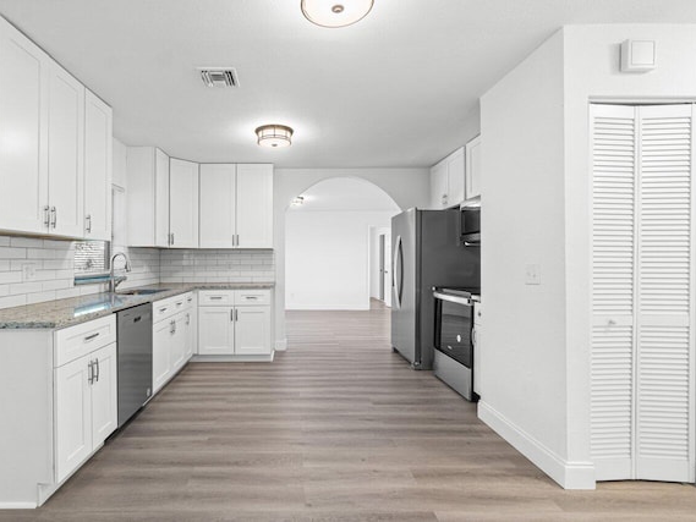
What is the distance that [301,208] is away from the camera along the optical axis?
10.3 m

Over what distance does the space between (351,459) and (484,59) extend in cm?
249

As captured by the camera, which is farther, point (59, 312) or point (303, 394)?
point (303, 394)

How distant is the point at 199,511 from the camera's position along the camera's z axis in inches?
77.6

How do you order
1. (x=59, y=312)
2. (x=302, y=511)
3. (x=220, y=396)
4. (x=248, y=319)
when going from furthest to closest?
(x=248, y=319) > (x=220, y=396) > (x=59, y=312) > (x=302, y=511)

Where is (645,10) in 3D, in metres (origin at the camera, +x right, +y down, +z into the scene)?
(1.43, -1.21, 2.06)

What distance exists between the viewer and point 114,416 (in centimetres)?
268

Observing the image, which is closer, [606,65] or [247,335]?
[606,65]

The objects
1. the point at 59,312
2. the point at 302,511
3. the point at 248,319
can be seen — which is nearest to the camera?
the point at 302,511

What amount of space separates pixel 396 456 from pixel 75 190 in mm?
2603

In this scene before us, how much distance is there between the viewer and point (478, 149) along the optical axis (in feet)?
12.8

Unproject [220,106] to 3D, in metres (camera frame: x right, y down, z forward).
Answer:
(-0.98, -1.18, 3.28)

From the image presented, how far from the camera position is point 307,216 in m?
10.5

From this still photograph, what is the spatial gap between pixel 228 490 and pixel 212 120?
2.80 meters

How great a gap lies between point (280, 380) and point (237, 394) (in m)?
0.52

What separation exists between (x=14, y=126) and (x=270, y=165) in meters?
3.17

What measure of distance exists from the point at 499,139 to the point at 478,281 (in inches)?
79.0

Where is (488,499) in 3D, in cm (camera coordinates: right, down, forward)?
(69, 116, 209)

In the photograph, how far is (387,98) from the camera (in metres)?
3.14

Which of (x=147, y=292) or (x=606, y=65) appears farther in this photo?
(x=147, y=292)

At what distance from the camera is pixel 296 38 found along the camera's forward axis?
7.49ft

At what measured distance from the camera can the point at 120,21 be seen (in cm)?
211

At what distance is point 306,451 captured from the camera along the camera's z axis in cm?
260
